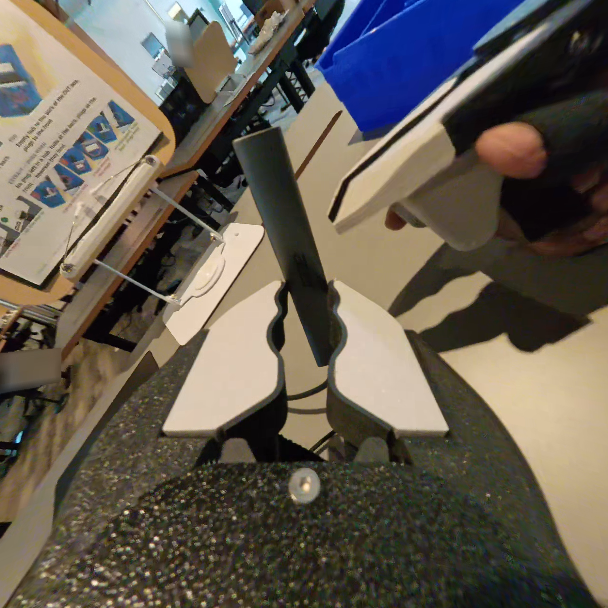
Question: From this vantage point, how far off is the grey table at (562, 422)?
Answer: 12.9 centimetres

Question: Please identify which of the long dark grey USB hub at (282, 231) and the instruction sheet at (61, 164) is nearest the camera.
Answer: The long dark grey USB hub

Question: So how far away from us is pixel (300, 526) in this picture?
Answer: 4.4 centimetres

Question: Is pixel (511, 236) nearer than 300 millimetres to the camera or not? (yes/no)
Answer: Yes

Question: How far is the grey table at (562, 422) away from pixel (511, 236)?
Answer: 10.1 centimetres

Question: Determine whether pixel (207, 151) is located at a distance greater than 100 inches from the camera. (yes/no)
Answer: No

